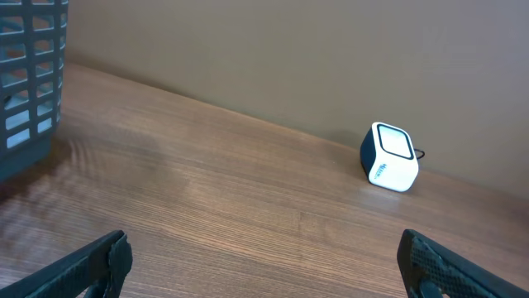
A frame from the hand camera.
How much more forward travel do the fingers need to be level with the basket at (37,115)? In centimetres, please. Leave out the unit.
20.0
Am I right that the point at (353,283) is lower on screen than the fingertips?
yes
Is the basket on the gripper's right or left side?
left
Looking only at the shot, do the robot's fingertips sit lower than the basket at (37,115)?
yes
